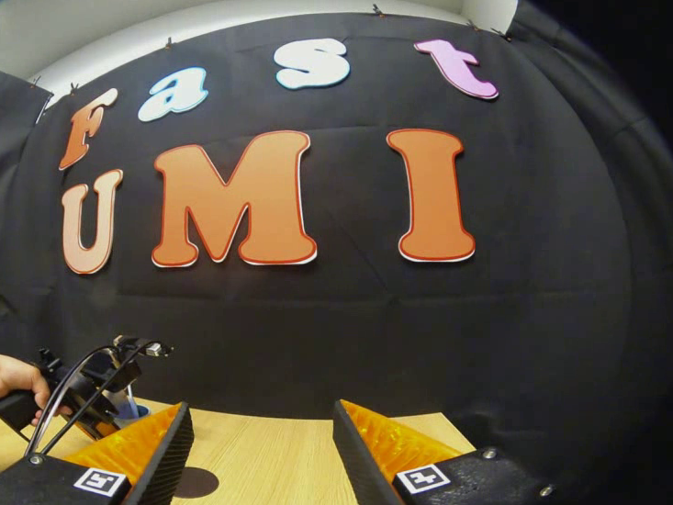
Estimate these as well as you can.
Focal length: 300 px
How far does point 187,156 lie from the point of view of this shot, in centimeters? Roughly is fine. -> 56 centimetres
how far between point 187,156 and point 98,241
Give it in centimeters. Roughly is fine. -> 34 centimetres
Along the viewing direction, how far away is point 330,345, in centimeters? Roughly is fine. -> 53 centimetres
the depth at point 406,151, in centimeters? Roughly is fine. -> 53 centimetres
